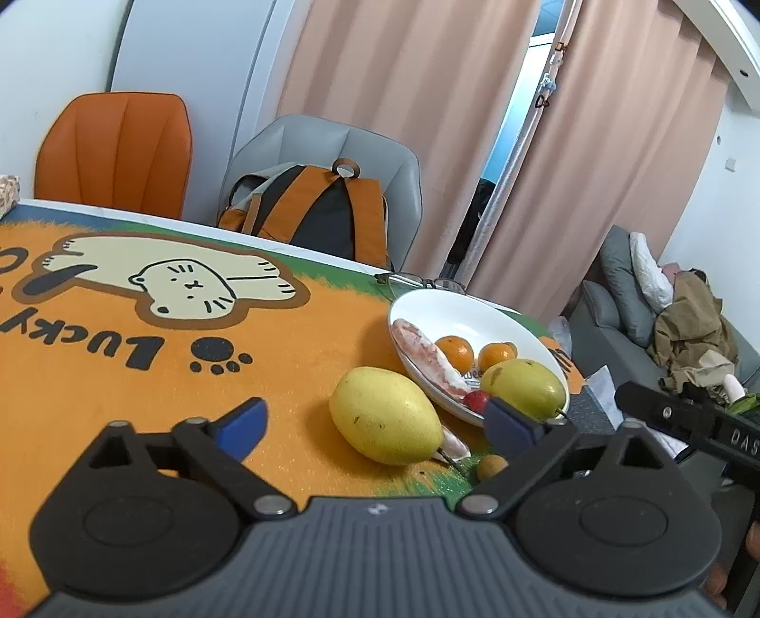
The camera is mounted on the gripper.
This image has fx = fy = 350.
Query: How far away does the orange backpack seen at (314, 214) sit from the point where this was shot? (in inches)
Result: 27.0 inches
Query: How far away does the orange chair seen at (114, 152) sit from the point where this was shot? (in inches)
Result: 27.6 inches
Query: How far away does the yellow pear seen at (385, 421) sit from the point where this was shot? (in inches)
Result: 8.3 inches
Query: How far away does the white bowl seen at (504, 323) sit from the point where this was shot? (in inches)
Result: 16.3 inches
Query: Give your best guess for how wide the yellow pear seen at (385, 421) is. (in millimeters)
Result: 78 millimeters
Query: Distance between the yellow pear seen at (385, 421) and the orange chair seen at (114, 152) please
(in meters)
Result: 1.025 meters
